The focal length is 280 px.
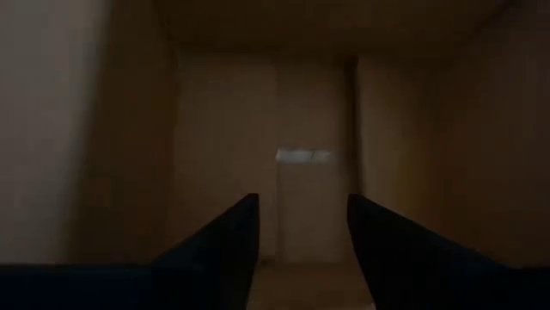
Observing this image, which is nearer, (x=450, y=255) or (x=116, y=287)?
(x=116, y=287)

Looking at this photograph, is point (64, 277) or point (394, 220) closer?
point (64, 277)

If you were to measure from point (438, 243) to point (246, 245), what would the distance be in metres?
0.049

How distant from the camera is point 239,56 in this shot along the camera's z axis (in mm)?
235

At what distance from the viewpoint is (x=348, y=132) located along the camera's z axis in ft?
0.786

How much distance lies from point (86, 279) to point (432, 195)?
24.4 centimetres

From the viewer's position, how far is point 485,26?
0.194 m

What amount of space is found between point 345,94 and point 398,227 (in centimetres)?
18.9

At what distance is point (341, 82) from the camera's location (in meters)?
0.247

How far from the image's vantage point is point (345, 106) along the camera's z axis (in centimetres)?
24.3

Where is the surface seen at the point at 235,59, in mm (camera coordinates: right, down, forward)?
(-35, -83, 235)

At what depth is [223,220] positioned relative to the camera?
8.0 centimetres

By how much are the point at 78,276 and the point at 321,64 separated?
0.244m

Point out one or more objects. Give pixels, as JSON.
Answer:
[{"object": "box", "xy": [310, 129]}]

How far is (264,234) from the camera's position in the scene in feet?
0.687

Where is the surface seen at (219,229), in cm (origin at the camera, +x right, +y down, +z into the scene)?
(-1.5, 1.9, 7.3)

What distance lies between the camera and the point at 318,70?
0.811 ft
